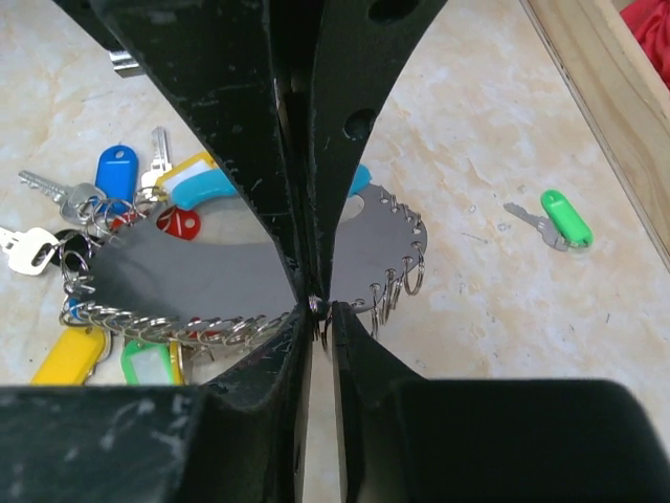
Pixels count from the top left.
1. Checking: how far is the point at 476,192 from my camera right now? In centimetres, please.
29.1 cm.
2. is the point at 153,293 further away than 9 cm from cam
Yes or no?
Yes.
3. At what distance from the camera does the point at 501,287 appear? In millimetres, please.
267 mm.
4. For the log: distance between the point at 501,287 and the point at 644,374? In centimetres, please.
10.8 cm.
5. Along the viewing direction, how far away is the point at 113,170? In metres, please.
0.244 m.
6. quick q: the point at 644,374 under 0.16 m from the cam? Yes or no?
No.
